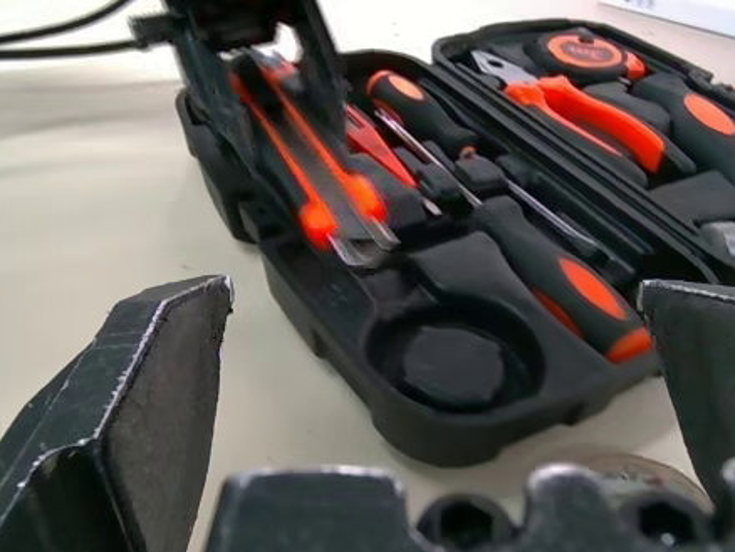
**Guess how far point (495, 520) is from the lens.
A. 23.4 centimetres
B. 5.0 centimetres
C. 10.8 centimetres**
B

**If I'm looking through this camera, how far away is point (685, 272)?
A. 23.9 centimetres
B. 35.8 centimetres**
A

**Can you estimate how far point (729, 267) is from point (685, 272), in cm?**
1.6 centimetres

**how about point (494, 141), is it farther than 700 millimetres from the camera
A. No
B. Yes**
A

